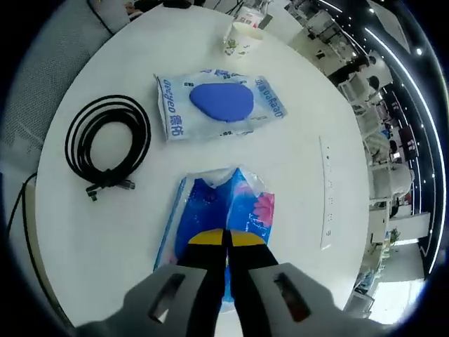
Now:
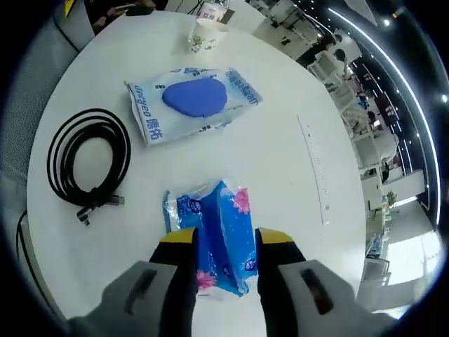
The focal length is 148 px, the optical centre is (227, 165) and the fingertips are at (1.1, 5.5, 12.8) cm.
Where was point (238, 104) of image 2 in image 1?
[263, 115]
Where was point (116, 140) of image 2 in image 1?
[138, 127]
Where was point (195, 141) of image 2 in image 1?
[215, 143]
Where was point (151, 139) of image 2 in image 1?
[171, 135]
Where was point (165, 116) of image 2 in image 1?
[189, 114]
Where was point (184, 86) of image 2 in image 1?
[213, 88]
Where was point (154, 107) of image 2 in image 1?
[180, 104]
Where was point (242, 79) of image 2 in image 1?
[271, 90]
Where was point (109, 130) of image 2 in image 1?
[132, 117]
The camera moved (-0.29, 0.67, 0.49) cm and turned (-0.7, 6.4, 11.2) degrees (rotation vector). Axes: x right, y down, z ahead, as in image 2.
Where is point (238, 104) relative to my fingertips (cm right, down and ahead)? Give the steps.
Match in image 1: (263, 115)
Lens distortion: small
With the camera's turn undone = (263, 115) rotated by (0.7, -6.4, -11.2) degrees = (236, 109)
Disparity in y = 109 − 104 = 5 px, too small to triangulate
Depth by eye ≈ 23.5 cm
Right of the camera ≈ 2.0 cm
Down from the camera ≈ -10.4 cm
Offset = (right, down, depth) − fingertips = (2.0, -10.4, 23.5) − (1.1, 5.5, 12.8) = (0.9, -15.9, 10.7) cm
Between the fingers? no
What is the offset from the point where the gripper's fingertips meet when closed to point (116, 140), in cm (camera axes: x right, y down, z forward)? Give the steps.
Match in image 1: (138, 127)
Lens distortion: too large to triangulate
Depth by eye ≈ 13.5 cm
Right of the camera ≈ -12.8 cm
Down from the camera ≈ -3.0 cm
Offset = (right, down, depth) − fingertips = (-12.8, -3.0, 13.5) − (1.1, 5.5, 12.8) = (-13.9, -8.5, 0.7) cm
Between the fingers? no
